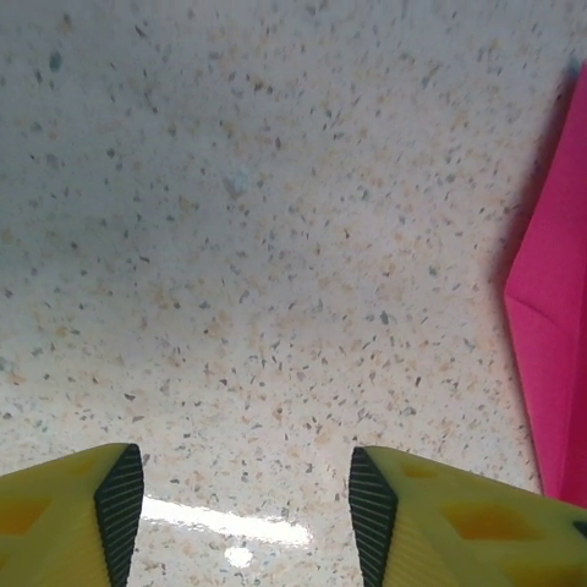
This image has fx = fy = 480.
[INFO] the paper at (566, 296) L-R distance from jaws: right by 13.2 centimeters
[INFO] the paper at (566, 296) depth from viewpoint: 19.5 centimeters
